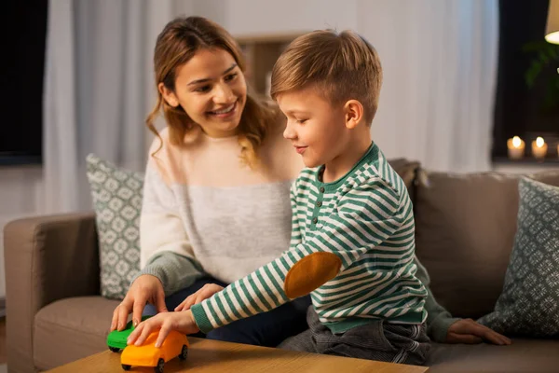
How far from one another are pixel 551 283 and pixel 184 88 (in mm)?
1010

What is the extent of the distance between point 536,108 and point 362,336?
278cm

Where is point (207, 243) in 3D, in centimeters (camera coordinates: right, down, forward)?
(-19, 15, 187)

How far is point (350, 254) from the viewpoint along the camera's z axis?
1287 millimetres

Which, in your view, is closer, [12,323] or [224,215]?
[224,215]

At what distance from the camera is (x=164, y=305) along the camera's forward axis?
1503 mm

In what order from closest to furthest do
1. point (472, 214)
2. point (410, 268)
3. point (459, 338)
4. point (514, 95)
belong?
1. point (410, 268)
2. point (459, 338)
3. point (472, 214)
4. point (514, 95)

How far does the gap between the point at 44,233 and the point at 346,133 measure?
1.24 metres

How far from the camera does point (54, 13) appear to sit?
384cm

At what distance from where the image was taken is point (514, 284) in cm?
180

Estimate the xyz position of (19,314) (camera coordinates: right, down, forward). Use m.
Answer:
(-0.84, 0.41, 2.32)

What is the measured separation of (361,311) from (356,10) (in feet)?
9.12

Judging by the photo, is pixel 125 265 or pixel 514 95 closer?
pixel 125 265

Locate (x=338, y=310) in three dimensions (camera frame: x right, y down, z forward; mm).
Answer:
(117, 244, 1430)

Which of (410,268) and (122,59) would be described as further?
(122,59)

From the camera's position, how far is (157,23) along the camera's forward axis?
14.1 feet

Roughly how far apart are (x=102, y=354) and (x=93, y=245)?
1.21 m

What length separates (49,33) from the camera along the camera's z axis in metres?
3.84

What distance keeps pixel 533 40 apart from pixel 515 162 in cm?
71

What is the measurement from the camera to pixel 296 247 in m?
1.28

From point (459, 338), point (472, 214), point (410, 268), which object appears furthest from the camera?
point (472, 214)

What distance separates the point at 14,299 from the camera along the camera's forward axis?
2332 millimetres

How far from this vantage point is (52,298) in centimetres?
233
